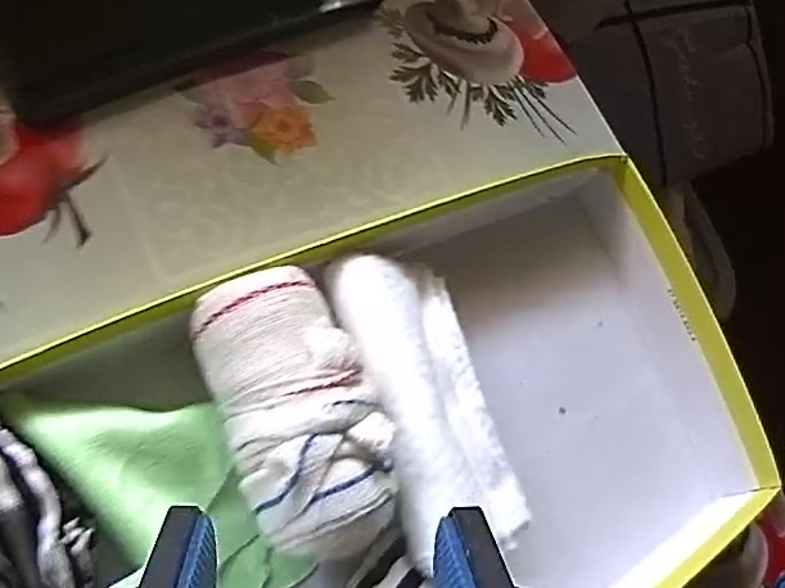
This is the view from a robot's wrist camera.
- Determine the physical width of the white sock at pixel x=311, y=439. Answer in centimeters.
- It measures about 4.1 centimeters.
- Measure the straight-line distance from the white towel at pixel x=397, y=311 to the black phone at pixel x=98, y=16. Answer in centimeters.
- Best guess: 15.4 centimeters.
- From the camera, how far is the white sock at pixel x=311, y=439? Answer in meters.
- The white sock at pixel x=311, y=439 sits about 0.201 meters away.
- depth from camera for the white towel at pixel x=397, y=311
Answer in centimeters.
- Roughly 24.1 centimeters.
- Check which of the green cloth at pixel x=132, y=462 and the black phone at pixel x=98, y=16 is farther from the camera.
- The more distant is the black phone.
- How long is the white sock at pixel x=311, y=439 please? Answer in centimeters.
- It's about 8.2 centimeters long.
